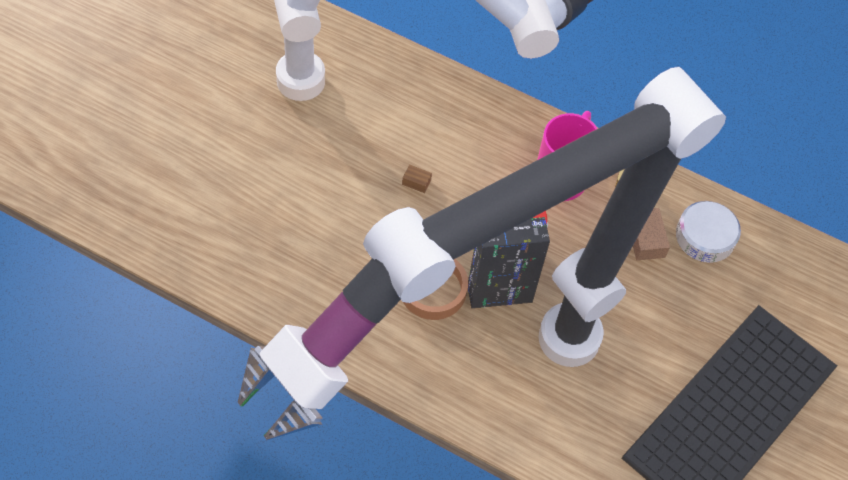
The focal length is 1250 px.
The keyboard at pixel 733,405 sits 5 feet from the camera.
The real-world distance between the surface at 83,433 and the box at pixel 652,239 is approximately 5 feet.
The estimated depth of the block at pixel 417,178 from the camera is 6 feet.
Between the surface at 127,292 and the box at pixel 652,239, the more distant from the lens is the surface at 127,292.
